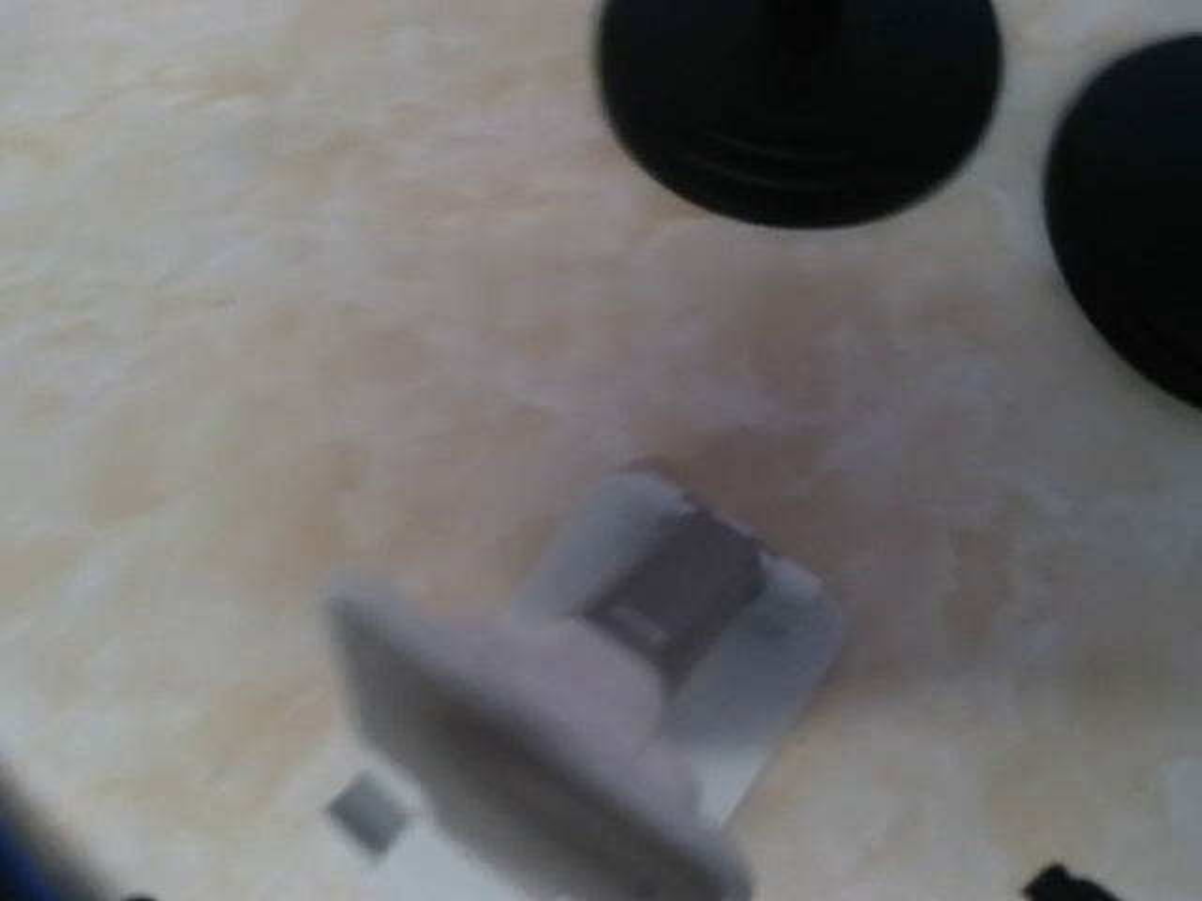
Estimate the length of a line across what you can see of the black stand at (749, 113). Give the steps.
Actual size ≈ 10.0 cm
Edge pixels: (609, 113), (990, 113)
Apparent size = 990 - 609 = 381 px
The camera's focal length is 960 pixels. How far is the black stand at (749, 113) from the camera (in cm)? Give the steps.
Depth = focal length × actual size / apparent size = 960 × 10.0 / 381 = 25.2 cm
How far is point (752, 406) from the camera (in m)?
0.226
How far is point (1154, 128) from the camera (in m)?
0.218
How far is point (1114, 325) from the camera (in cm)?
21.6
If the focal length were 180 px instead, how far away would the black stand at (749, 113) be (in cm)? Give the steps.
Depth = focal length × actual size / apparent size = 180 × 10.0 / 381 = 4.7 cm
